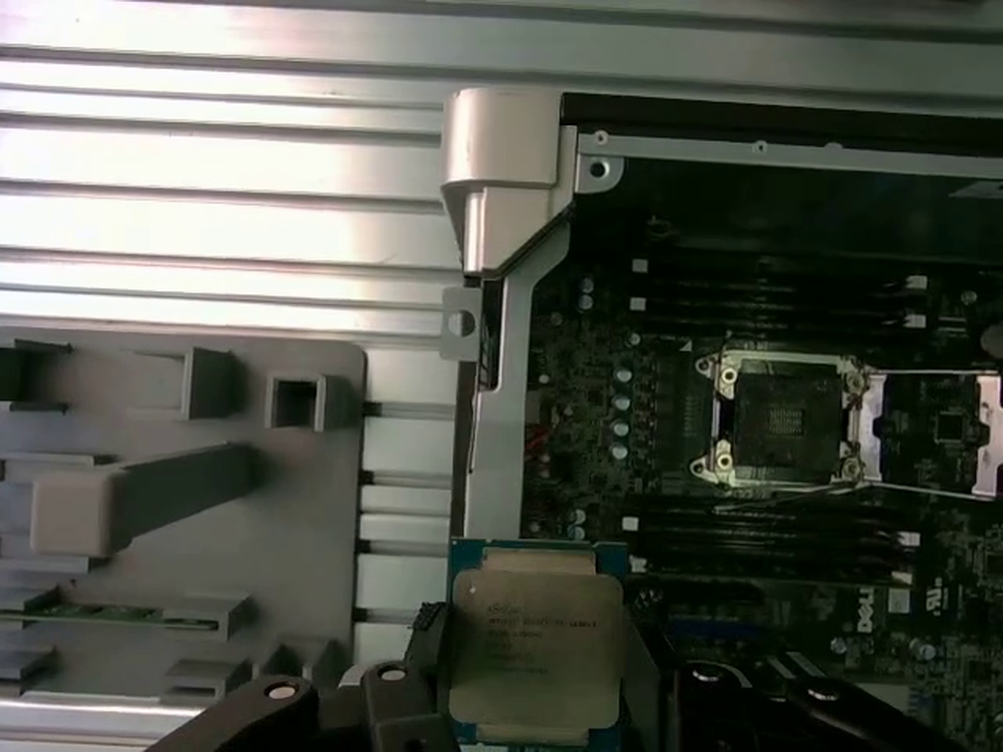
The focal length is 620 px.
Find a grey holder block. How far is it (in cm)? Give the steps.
Pixel: (207, 390)
Endpoints: (184, 354), (184, 419)
Span in the image = 419 − 354 = 65 px
Actual span ≈ 3.3 cm
Distance = focal length × actual span / span in the image = 620 × 3.3 / 65 = 31.5 cm
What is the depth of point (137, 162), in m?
0.363
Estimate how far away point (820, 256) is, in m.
0.339
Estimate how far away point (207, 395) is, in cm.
33.2
